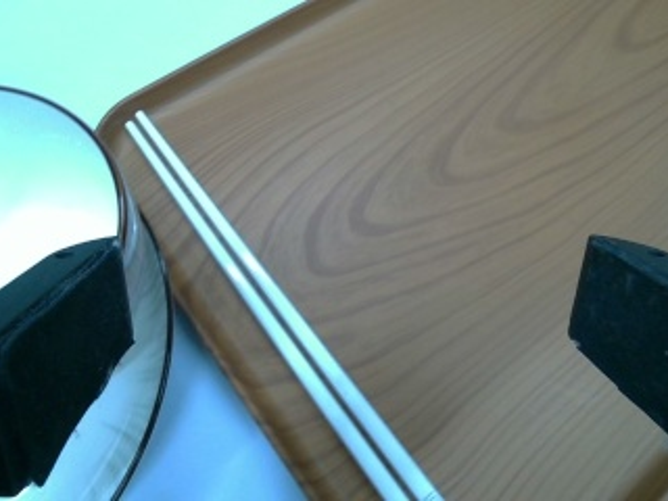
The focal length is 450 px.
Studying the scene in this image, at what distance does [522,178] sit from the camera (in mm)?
215

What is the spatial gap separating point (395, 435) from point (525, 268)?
89 mm

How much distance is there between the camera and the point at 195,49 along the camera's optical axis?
249 mm

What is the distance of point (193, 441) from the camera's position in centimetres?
16.9

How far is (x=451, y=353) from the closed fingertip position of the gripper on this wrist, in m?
0.09

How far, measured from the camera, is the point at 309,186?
21.0cm

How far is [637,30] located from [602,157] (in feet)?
0.31

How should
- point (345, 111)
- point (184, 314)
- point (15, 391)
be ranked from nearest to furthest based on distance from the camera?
point (15, 391) < point (184, 314) < point (345, 111)

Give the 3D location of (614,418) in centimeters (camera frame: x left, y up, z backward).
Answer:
(-10.6, -6.4, -17.4)

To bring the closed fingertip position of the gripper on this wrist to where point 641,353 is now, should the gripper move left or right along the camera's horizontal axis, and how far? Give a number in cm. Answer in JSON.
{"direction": "right", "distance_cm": 4.6}

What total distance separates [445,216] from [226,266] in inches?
3.91

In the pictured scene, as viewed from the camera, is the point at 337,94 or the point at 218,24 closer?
the point at 337,94

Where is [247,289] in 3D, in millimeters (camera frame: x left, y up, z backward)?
(36, -16, -188)

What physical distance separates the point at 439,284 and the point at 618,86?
152 mm

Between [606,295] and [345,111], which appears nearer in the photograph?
[606,295]

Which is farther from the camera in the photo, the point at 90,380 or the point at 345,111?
the point at 345,111

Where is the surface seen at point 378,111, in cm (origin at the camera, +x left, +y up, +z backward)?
(-2.2, 7.0, -22.9)

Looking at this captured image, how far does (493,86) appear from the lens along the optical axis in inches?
9.33

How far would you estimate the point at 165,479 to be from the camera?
0.16 m

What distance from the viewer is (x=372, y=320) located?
18.6 cm

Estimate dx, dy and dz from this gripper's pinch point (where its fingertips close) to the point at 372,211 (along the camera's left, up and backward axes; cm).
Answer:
(-1.1, 1.9, -9.4)

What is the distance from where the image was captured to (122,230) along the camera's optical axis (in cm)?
12.3

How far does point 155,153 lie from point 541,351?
7.60 inches

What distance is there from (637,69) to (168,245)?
0.26 m

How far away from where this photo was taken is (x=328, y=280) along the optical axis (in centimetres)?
19.2

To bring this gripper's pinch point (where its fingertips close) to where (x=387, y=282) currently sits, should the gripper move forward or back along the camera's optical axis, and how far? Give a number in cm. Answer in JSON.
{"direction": "forward", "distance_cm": 8.0}

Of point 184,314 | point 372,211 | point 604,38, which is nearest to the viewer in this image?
point 184,314
